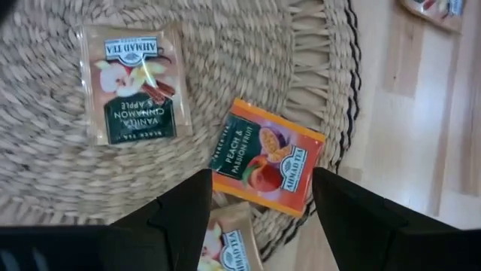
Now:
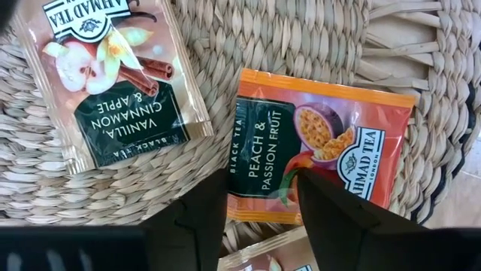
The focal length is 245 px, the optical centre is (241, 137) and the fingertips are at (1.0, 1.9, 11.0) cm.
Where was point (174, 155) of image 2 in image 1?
[163, 144]
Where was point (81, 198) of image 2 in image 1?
[90, 164]
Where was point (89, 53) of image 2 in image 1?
[125, 72]
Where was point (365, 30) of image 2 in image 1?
[288, 91]
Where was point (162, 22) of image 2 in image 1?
[174, 64]
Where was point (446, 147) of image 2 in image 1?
[328, 166]
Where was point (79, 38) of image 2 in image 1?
[122, 62]
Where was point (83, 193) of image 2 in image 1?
[92, 160]
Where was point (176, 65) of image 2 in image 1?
[178, 90]
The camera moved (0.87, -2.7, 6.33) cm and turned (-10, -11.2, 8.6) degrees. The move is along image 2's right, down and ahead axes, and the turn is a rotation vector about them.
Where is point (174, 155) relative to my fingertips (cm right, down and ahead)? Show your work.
In image 1: (163, 144)
Lens distortion: small
Corrected for the turn = (163, 144) rotated by (10, 11.2, -8.6) degrees = (212, 109)
Disparity in y = 109 - 155 = -46 px
Pixels from centre = 109 - 137 = -28 px
Depth = (focal length * move down - pixels from centre * move ahead) / disparity = (245 * (-2.7) - (-28) * 6.33) / (-46) = (-661.5 - (-177.24)) / (-46) = -484.26 / (-46) = 10.5 cm
Right of the camera = (x - centre x) * depth / focal length = (174 - 241) * 10.5 / 245 = -2.9 cm
Down from the camera = (y - centre y) * depth / focal length = (155 - 137) * 10.5 / 245 = 0.8 cm
Offset = (right, down, depth) - fingertips = (-2.9, 0.8, 10.5) - (1.0, 1.9, 11.0) = (-3.9, -1.1, -0.5) cm
Would closing now pinch that exact spot? maybe
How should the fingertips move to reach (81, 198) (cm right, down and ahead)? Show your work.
In image 1: (90, 164)
Lens distortion: small
Corrected for the turn = (90, 164) rotated by (10, 11.2, -8.6) degrees = (153, 137)
Disparity in x = 153 - 81 = 72 px
Pixels from centre = 153 - 241 = -88 px
Depth = (focal length * move right - pixels from centre * move ahead) / disparity = (245 * 0.87 - (-88) * 6.33) / 72 = (213.15 - (-557.04)) / 72 = 770.19 / 72 = 10.7 cm
Right of the camera = (x - centre x) * depth / focal length = (81 - 241) * 10.7 / 245 = -7.0 cm
Down from the camera = (y - centre y) * depth / focal length = (198 - 137) * 10.7 / 245 = 2.7 cm
Offset = (right, down, depth) - fingertips = (-7.0, 2.7, 10.7) - (1.0, 1.9, 11.0) = (-8.0, 0.8, -0.3) cm
Would closing now pinch that exact spot? no
